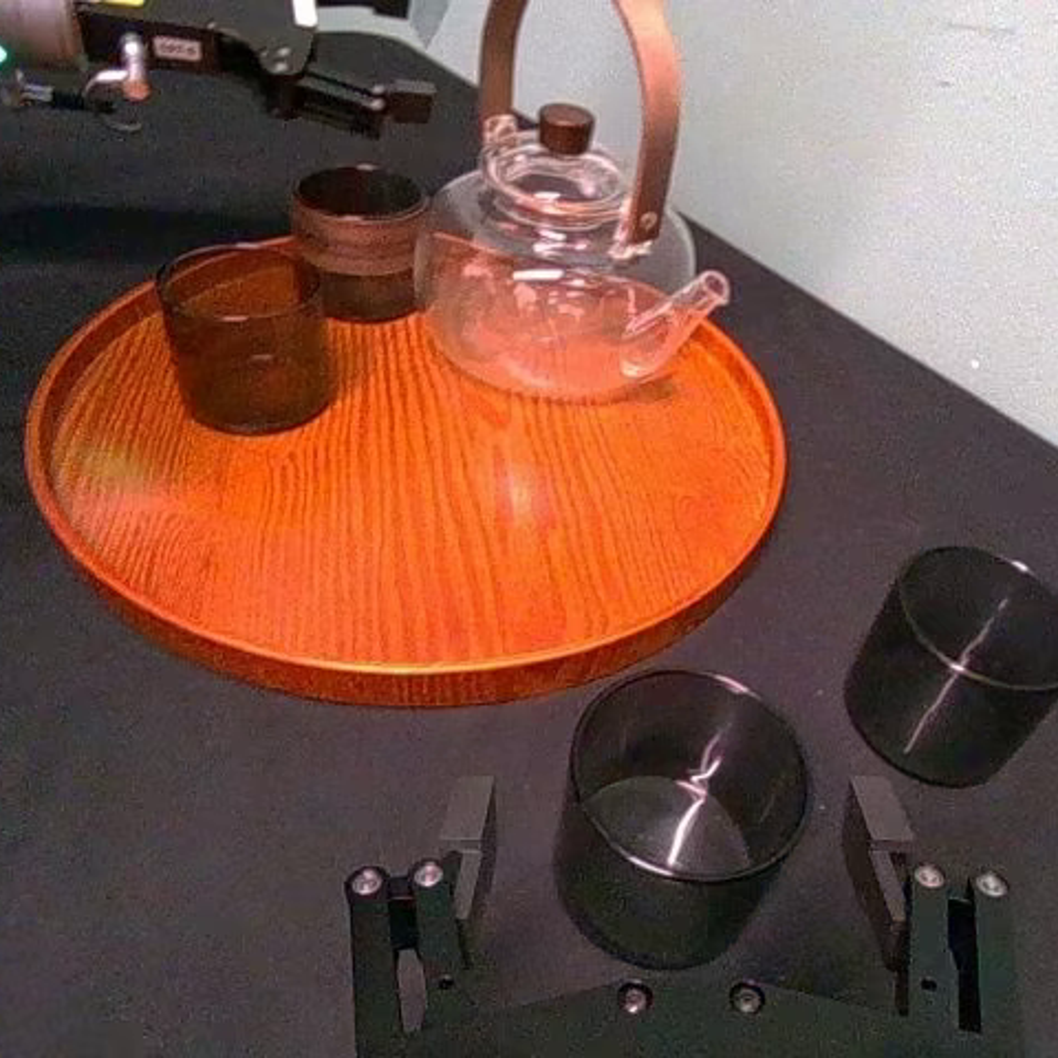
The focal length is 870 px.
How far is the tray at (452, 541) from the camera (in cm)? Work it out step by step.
Real size ≈ 28.5 cm
Edges: (30, 478), (766, 530)
Size in the image = √((766 − 30)² + (530 − 478)²) = 738 px
Depth = focal length × real size / size in the image = 870 × 28.5 / 738 = 33.6 cm
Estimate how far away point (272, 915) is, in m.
0.24
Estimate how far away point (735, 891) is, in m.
0.21
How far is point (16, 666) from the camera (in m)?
0.28
